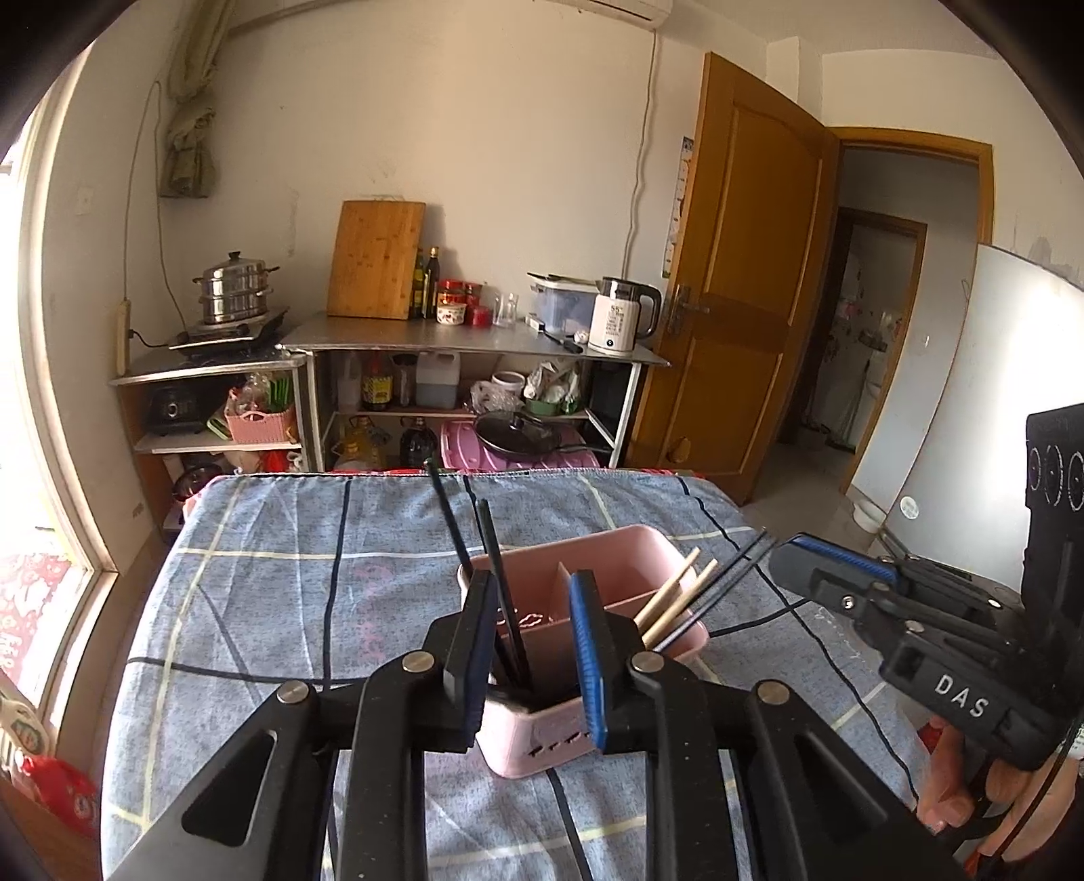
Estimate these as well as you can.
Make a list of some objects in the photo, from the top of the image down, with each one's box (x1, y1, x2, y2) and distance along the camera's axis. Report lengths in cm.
wooden door: [627, 54, 839, 505], 122.7 cm
wooden cutting board: [327, 201, 425, 319], 121.6 cm
dark glass bottle: [423, 246, 440, 319], 133.3 cm
dark glass bottle: [409, 248, 425, 319], 138.4 cm
clear plastic storage box: [528, 273, 599, 335], 135.1 cm
white electric kettle: [588, 277, 662, 352], 119.2 cm
pink plastic basket: [226, 405, 295, 444], 102.4 cm
black frying pan: [474, 411, 611, 462], 138.3 cm
dark glass bottle: [400, 417, 438, 468], 158.1 cm
pink plastic basket: [476, 525, 709, 779], 29.9 cm
wooden chopstick: [643, 558, 717, 651], 21.2 cm

